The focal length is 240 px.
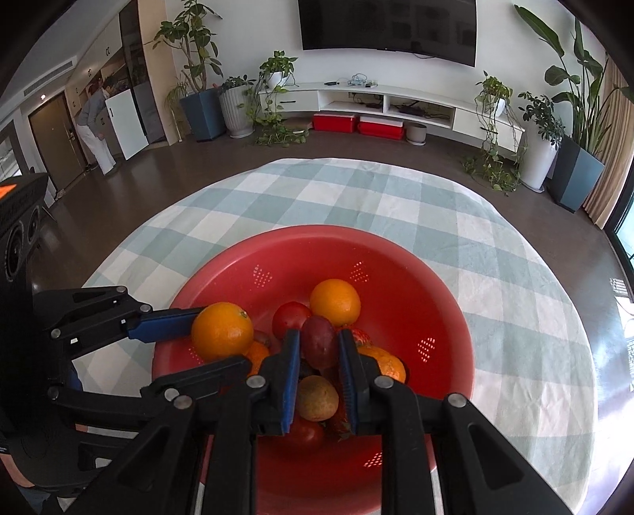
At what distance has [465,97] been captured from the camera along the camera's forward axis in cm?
122.4

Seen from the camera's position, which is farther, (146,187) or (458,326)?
(146,187)

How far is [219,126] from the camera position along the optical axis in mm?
1943

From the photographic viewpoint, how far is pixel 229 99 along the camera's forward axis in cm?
156.8

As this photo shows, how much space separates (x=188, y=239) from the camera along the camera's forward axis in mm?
278

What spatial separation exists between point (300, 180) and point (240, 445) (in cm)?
35.4

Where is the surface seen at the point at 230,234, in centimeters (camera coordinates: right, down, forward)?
(-10.6, -5.0, 28.0)

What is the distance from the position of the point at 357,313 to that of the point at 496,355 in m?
0.14

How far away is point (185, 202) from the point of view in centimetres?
33.7

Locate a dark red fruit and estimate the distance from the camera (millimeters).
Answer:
(319,345), 114 millimeters

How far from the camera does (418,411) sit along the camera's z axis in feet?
0.20

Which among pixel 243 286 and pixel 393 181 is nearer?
pixel 243 286

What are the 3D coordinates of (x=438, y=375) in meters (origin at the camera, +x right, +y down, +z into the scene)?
(0.073, 0.060, 0.125)

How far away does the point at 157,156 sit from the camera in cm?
206.5

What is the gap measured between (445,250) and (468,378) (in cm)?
17.0

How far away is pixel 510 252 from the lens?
0.23 metres

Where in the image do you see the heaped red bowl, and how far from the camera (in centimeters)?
(444, 301), 14.2 centimeters

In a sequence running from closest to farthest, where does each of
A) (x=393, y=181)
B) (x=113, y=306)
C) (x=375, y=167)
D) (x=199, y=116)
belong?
(x=113, y=306) < (x=393, y=181) < (x=375, y=167) < (x=199, y=116)

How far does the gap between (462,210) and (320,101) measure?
5.721 feet
